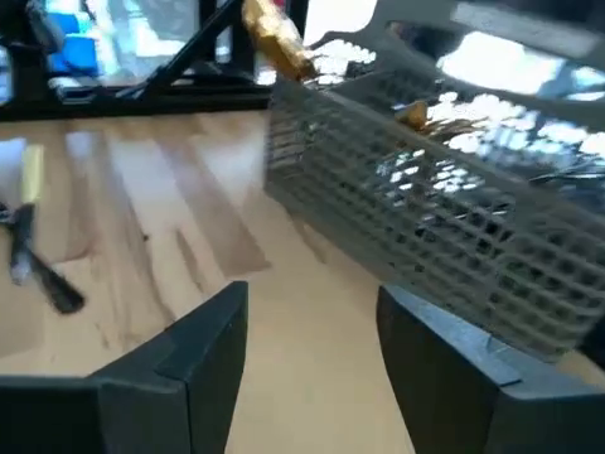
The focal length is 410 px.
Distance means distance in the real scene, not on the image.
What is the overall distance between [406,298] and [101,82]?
60.8 centimetres

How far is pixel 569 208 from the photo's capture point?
23.6 centimetres

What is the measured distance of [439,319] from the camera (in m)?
0.08

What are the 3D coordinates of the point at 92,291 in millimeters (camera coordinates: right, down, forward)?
(-157, 48, 293)

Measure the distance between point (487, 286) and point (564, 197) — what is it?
0.260 ft

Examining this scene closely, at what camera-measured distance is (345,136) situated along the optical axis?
1.111 ft

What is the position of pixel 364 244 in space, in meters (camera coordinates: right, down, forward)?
(0.054, 0.015, 0.362)

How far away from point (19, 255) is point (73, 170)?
0.469 feet

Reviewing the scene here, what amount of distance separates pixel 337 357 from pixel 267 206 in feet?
0.63

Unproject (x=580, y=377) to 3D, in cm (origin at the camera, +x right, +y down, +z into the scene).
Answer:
(20.1, 10.9, 30.5)

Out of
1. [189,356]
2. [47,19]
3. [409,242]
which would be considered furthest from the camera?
[47,19]

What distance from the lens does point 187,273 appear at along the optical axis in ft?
1.07

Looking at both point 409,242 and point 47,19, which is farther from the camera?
point 47,19

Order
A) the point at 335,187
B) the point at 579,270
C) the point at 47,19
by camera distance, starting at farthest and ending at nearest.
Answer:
1. the point at 47,19
2. the point at 335,187
3. the point at 579,270

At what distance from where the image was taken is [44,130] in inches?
19.13

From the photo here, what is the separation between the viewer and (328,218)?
15.21 inches

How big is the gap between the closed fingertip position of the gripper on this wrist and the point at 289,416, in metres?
0.16

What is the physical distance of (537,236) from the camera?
0.25 m

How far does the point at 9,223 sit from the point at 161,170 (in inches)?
6.36

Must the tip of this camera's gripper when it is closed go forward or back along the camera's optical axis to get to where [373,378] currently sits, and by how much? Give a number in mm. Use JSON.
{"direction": "forward", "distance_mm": 163}

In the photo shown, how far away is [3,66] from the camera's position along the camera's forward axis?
480mm

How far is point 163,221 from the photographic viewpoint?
376 millimetres

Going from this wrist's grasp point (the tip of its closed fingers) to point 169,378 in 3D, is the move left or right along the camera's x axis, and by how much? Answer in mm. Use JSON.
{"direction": "left", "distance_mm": 22}

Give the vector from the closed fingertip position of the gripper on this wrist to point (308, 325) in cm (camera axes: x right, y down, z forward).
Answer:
(0.1, 5.3, 19.2)

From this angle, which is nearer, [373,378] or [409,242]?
[373,378]

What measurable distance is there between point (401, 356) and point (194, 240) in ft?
0.98

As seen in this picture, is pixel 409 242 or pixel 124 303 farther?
pixel 409 242
